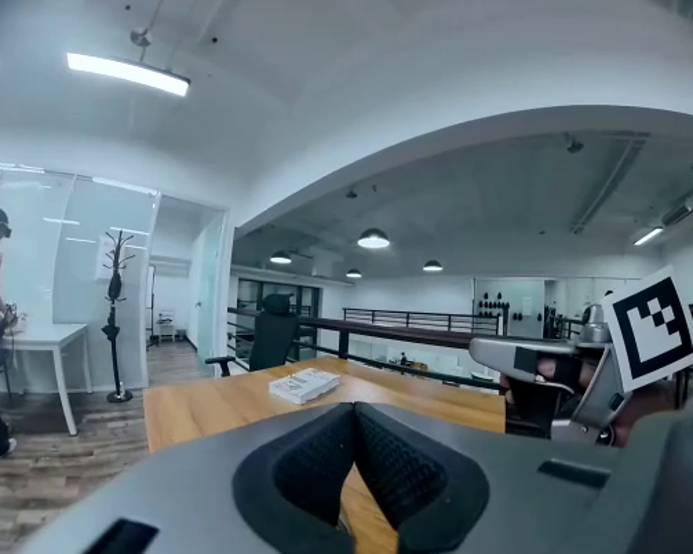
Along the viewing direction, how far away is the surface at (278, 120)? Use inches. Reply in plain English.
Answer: Looking through the camera, the surface at (278, 120) is about 106.7 in away.
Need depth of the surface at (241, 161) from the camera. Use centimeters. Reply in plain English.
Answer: The estimated depth of the surface at (241, 161) from the camera is 312.0 cm.
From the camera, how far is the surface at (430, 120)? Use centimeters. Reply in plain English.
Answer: The camera sees the surface at (430, 120) at a depth of 120.5 cm.
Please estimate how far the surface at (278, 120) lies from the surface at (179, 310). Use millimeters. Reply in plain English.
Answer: A string stretched from the surface at (278, 120) to the surface at (179, 310) would measure 5579 mm.
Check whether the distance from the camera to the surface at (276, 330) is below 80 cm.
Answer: No
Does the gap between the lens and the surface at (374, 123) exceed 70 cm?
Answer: Yes
